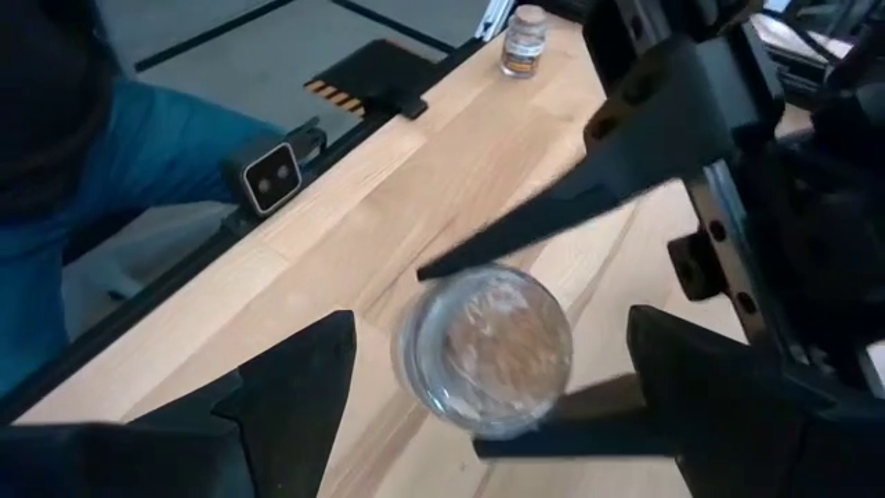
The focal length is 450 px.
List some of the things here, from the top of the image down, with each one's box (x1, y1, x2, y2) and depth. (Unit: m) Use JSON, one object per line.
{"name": "small glass bottle", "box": [501, 4, 546, 79], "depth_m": 0.436}
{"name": "black camera", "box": [223, 133, 303, 217], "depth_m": 0.312}

